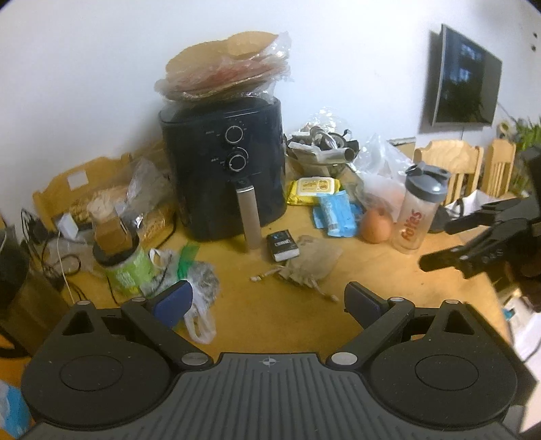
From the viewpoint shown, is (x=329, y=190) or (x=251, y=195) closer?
(x=251, y=195)

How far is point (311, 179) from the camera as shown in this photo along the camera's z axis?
632 millimetres

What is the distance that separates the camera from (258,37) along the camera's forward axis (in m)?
0.33

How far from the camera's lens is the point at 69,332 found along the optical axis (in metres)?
0.06

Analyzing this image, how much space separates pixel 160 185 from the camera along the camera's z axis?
1.986 ft

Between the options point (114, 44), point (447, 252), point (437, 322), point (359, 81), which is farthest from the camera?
point (359, 81)

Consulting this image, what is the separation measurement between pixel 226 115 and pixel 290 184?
0.33 m

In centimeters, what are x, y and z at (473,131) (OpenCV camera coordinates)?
(142.3, -62.8, 126.2)

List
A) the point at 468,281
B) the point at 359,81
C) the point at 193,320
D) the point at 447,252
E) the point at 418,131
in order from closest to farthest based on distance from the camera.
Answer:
the point at 447,252 < the point at 193,320 < the point at 468,281 < the point at 359,81 < the point at 418,131

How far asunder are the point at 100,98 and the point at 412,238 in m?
0.87

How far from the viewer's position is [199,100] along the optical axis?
1.195ft

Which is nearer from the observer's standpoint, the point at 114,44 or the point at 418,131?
the point at 114,44

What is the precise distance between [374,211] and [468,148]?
0.54 metres

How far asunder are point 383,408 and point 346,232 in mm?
505

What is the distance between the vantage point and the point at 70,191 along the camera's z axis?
612mm

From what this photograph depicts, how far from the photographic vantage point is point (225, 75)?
1.030 ft

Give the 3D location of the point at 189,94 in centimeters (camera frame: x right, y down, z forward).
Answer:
(-11.9, -18.6, 32.6)

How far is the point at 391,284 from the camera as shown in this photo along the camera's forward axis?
425 millimetres

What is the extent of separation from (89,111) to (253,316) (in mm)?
711

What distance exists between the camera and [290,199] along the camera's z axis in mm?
618

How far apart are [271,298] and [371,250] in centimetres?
23.2

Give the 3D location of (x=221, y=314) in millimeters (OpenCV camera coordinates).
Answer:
(-82, 160, 400)

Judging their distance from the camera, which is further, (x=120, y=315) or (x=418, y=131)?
(x=418, y=131)
